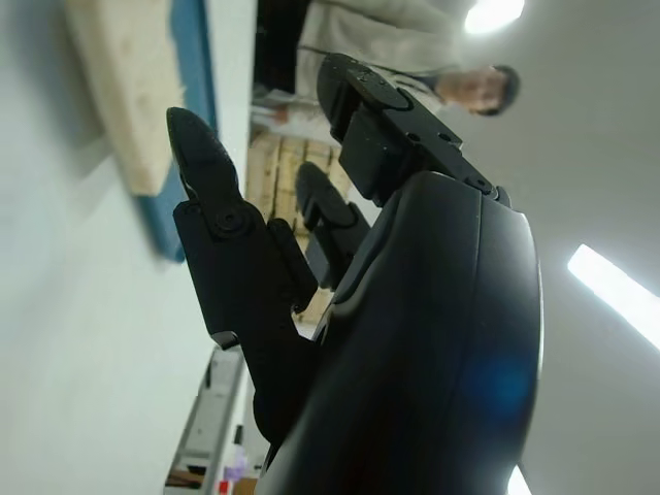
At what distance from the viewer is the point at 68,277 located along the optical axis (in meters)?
0.16

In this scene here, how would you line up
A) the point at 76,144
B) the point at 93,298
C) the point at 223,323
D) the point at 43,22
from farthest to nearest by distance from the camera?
the point at 93,298, the point at 76,144, the point at 43,22, the point at 223,323

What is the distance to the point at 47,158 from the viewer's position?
0.445 ft

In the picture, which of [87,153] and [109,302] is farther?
[109,302]

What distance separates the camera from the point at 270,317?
0.07m

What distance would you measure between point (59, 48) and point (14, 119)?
39 millimetres

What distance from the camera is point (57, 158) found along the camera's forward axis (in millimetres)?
141

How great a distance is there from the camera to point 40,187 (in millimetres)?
134

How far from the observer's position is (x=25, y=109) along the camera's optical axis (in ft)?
0.39

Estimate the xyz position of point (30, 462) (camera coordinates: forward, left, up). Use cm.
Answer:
(15.4, 15.1, -11.5)

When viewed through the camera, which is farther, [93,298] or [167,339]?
[167,339]

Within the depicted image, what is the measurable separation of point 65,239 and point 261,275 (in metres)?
0.14

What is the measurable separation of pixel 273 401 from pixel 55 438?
0.641 feet

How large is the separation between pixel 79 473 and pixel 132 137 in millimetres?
229

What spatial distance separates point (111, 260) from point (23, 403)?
8.7 centimetres

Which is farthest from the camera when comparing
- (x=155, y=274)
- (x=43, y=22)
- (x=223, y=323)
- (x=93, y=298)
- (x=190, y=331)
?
(x=190, y=331)

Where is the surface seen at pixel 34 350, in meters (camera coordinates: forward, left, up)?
(0.148, 0.138, -0.053)

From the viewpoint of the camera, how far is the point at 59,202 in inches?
5.79

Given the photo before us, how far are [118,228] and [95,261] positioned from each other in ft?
0.09

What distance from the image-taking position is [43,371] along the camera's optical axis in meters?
0.16

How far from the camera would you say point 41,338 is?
15.1 cm

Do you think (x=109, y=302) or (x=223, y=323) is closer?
(x=223, y=323)

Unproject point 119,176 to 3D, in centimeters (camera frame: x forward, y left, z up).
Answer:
(19.2, 12.4, 4.1)
